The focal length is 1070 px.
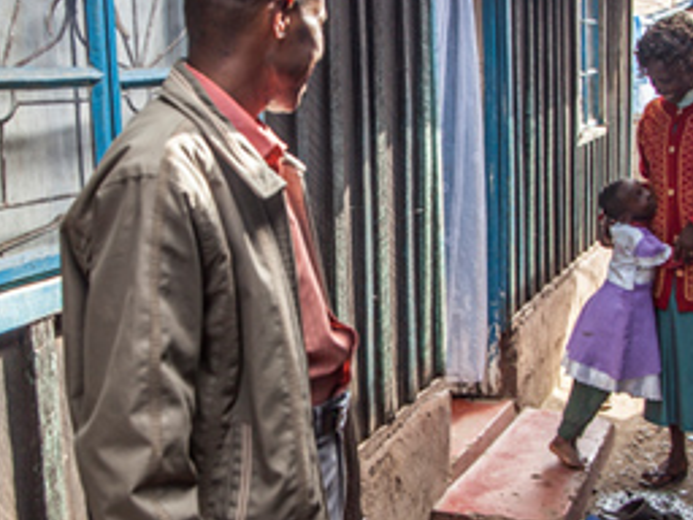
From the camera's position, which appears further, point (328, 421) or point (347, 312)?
point (347, 312)

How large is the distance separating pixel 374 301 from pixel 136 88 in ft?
5.97

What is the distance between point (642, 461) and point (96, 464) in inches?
198

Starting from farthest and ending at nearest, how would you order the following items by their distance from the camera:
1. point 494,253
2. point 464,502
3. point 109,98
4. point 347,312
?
point 494,253 > point 464,502 > point 347,312 > point 109,98

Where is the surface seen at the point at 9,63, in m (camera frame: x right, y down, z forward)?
(-0.84, -0.49, 2.63)

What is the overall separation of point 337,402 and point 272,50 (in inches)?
28.5

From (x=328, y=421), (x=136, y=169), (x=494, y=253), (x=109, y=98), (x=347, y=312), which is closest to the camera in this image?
(x=136, y=169)

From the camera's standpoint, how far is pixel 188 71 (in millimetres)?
1998

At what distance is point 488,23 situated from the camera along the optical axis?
646 centimetres

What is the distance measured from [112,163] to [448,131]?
4.54 metres

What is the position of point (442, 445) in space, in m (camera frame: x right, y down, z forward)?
(0.47, 0.91, 5.26)

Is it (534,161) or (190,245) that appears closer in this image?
(190,245)

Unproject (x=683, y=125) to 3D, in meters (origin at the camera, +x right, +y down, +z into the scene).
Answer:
(1.59, -0.63, 5.11)

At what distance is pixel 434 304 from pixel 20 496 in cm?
302

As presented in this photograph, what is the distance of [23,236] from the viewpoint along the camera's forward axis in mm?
2651

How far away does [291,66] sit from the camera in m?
2.09

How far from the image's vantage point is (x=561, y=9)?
8.00 m

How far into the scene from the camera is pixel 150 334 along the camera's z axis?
1.69 metres

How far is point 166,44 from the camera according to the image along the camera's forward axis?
3226 millimetres

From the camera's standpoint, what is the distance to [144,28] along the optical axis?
10.3ft

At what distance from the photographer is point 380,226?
452 cm

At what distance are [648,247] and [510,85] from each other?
72.7 inches

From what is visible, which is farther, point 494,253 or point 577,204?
point 577,204
